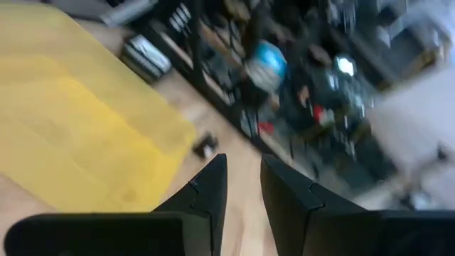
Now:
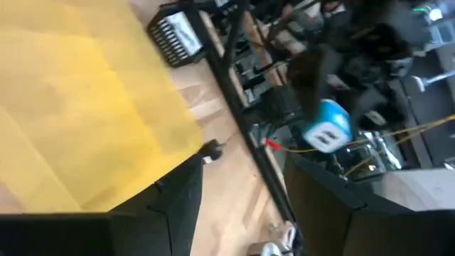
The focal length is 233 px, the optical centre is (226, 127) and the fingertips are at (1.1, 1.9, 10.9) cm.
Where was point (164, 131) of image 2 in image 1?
[160, 135]
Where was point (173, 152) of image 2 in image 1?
[174, 150]
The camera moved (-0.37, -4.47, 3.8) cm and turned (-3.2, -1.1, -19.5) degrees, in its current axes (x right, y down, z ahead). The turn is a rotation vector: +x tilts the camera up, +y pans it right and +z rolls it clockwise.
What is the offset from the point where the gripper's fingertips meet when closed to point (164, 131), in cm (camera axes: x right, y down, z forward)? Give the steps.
Same point in image 1: (160, 135)
Lens distortion: small
Without the rotation = (160, 135) rotated by (3.2, 1.1, 19.5) degrees = (168, 101)
Shift in y = 101 - 131 = -30 px
Pixels from centre = 101 - 127 = -26 px
Depth = (focal length * move down - pixels from centre * move ahead) / shift = (233 * (-4.47) - (-26) * 3.8) / (-30) = (-1041.51 - (-98.8)) / (-30) = -942.71 / (-30) = 31.4 cm
Right of the camera = (x - centre x) * depth / focal length = (164 - 226) * 31.4 / 233 = -8.4 cm
Down from the camera = (y - centre y) * depth / focal length = (131 - 127) * 31.4 / 233 = 0.5 cm
Offset = (right, down, depth) - fingertips = (-8.4, 0.5, 31.4) - (1.1, 1.9, 10.9) = (-9.5, -1.4, 20.5) cm
If I closed now, would that point be between the fingertips? no
